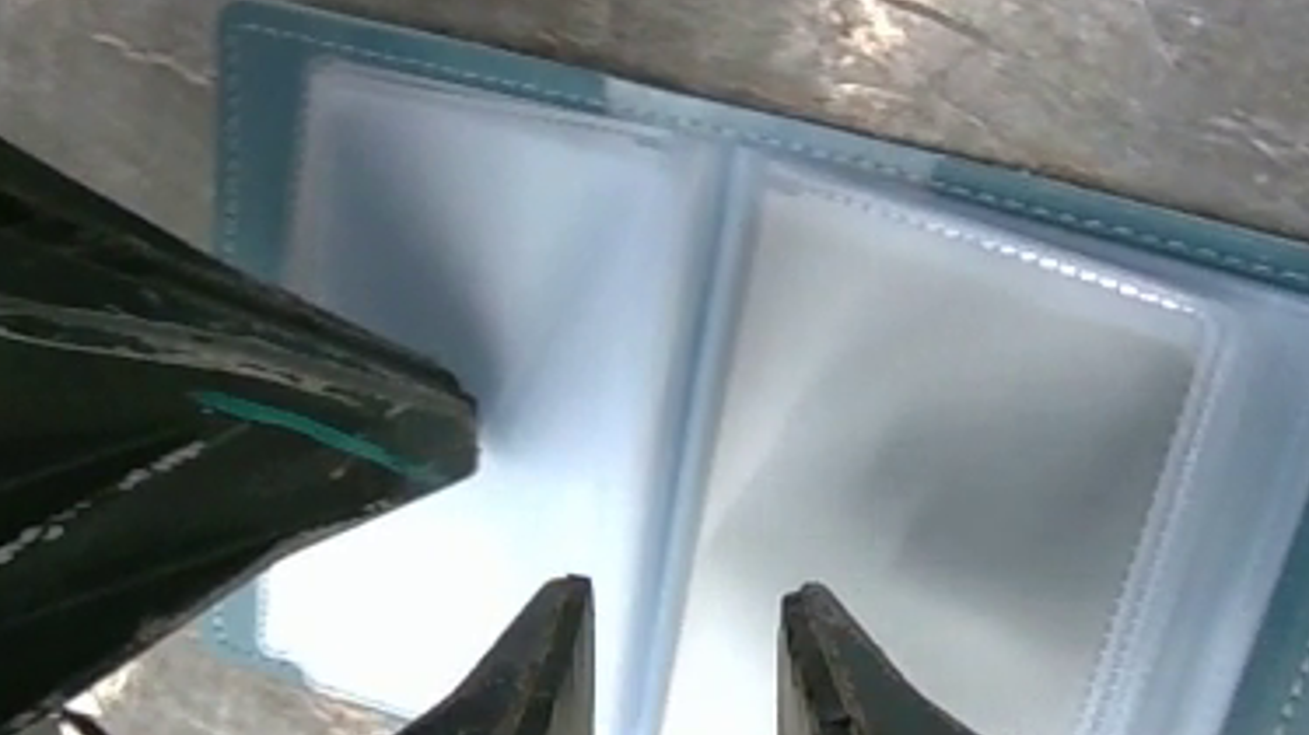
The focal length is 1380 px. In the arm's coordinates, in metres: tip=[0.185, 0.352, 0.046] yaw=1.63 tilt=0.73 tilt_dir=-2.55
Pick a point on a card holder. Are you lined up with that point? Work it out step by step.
Card holder: pixel (1093, 446)
Going straight down, the gripper lands at: (786, 528)
Gap right in the image ~ 0.038 m
Gap up in the image ~ 0.015 m
Image right, in the arm's axes = (cos(yaw), sin(yaw)) = (cos(1.63), sin(1.63)) = (-0.059, 0.998)
Image up, in the arm's axes = (-sin(yaw), cos(yaw)) = (-0.998, -0.059)
Move = gap right * image right + gap up * image up = 0.038 * (-0.059, 0.998) + 0.015 * (-0.998, -0.059) = (-0.017, 0.037) m
Goal = tip + move = (0.185, 0.352) + (-0.017, 0.037) = (0.168, 0.389) m
Length of the move = sqrt((-0.017)**2 + 0.037**2) = 0.041 m
Lined up (within 0.02 m)? 0.041 >= 0.02, so no
